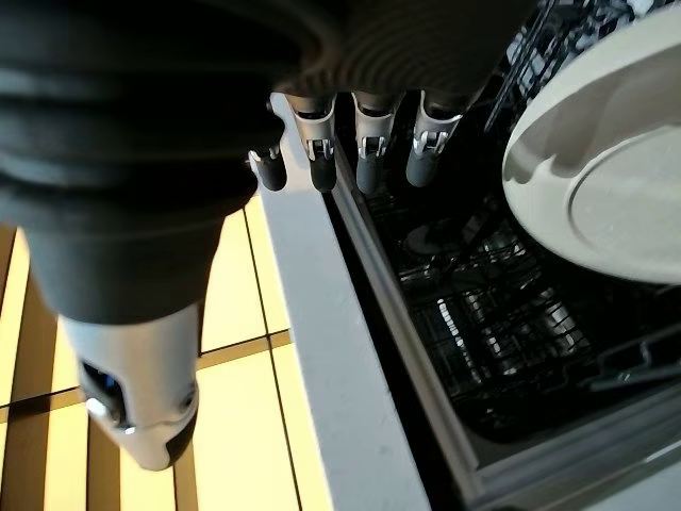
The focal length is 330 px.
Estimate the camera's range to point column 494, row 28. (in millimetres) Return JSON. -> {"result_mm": 67}
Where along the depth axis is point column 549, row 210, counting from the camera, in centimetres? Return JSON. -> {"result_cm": 25.2}
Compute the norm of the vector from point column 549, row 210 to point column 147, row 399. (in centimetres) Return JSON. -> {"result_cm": 28.3}
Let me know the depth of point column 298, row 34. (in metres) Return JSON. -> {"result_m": 0.060}
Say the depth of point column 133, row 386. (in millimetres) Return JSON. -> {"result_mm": 72}
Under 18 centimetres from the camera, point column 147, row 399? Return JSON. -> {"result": true}
